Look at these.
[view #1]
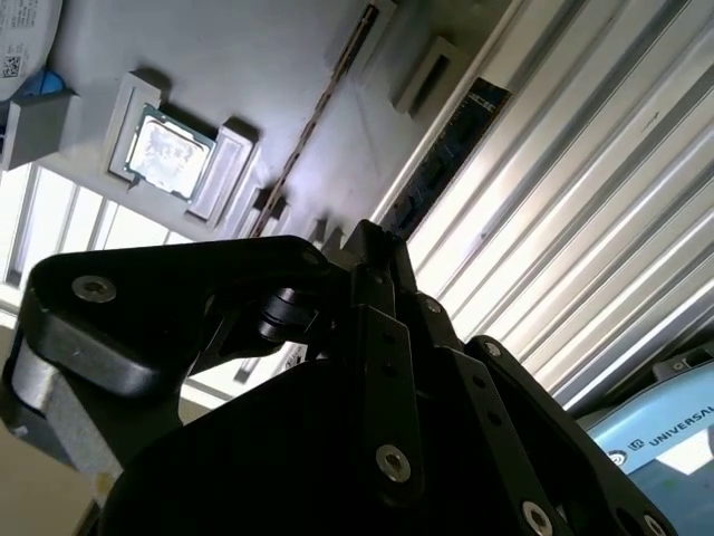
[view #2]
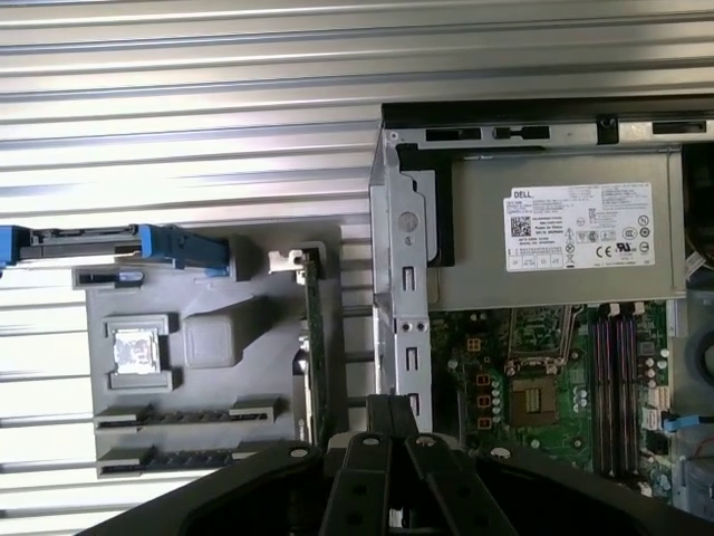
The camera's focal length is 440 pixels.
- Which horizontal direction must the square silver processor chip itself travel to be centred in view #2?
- Right.
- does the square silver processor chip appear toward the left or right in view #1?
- Left.
